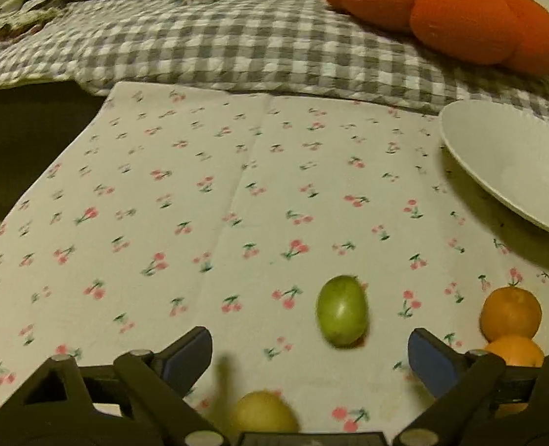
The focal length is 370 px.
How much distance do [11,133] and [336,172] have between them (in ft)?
1.706

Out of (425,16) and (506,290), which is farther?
(425,16)

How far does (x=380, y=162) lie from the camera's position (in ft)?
0.958

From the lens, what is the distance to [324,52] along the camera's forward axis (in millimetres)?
368

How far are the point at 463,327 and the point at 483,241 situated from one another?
0.080m

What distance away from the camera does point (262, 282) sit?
208 mm

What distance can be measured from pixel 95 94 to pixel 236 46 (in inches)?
7.22

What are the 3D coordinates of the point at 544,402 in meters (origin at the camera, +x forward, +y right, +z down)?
(0.057, 0.059, 0.039)

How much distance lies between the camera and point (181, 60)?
0.376 metres

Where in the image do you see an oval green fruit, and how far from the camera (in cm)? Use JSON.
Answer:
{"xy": [342, 317], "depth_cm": 17.1}

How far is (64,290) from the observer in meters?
0.198

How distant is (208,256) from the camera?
22.1 cm

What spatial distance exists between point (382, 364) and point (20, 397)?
161 millimetres

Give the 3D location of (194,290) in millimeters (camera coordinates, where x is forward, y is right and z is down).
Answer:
(203, -46, 38)

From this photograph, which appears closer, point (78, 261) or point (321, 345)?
point (321, 345)

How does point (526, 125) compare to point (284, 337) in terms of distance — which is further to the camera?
point (526, 125)

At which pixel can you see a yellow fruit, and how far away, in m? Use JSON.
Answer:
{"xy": [262, 412], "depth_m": 0.135}

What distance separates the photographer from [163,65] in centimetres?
37.8

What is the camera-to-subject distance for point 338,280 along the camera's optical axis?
0.597ft
